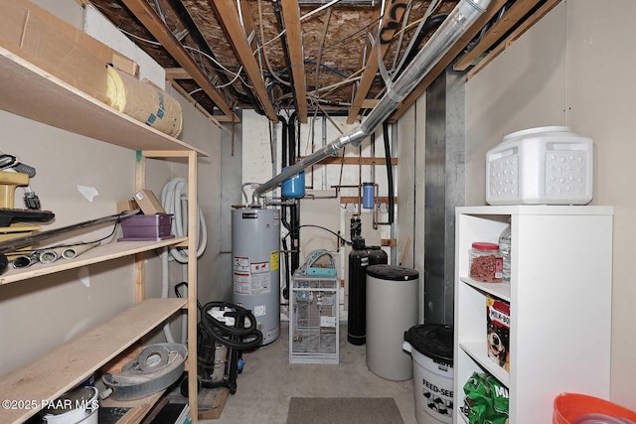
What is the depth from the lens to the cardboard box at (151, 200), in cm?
159.5
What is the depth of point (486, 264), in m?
1.238
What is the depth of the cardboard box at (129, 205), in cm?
158.4
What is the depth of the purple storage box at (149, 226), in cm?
150.1
